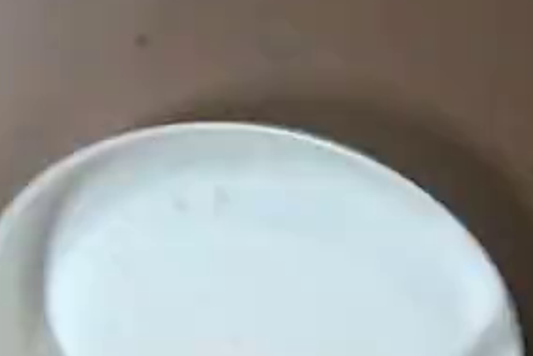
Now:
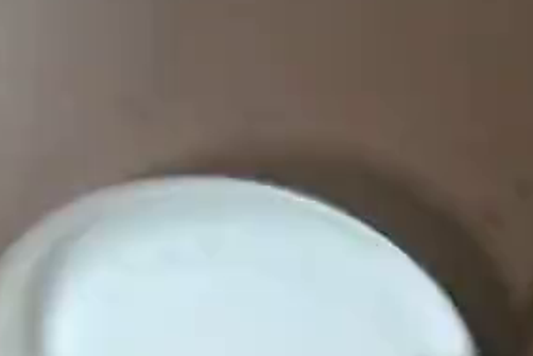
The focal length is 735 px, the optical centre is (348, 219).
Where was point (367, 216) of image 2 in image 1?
[401, 167]
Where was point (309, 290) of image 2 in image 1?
[334, 247]
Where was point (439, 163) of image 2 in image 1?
[483, 108]
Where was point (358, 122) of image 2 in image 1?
[394, 60]
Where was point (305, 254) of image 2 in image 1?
[331, 208]
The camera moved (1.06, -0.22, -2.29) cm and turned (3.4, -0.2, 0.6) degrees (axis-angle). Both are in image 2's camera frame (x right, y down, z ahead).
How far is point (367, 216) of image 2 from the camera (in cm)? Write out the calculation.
In image 1: (401, 167)
Lens distortion: small
Corrected for the turn = (401, 167) rotated by (-3.4, 0.2, -0.6) degrees = (403, 210)
Disparity in x = 403 - 367 = 36 px
Pixels from centre = 403 - 348 = 55 px
Depth = (focal length * move right - pixels from centre * move ahead) / disparity = (735 * 1.06 - 55 * (-2.29)) / 36 = (779.1 - (-125.95)) / 36 = 905.05 / 36 = 25.1 cm
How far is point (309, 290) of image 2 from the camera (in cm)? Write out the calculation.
In image 1: (334, 247)
Lens distortion: small
Corrected for the turn = (334, 247) rotated by (-3.4, 0.2, -0.6) degrees = (337, 291)
Disparity in x = 337 - 309 = 28 px
Pixels from centre = 337 - 348 = -11 px
Depth = (focal length * move right - pixels from centre * move ahead) / disparity = (735 * 1.06 - (-11) * (-2.29)) / 28 = (779.1 - 25.19) / 28 = 753.91 / 28 = 26.9 cm
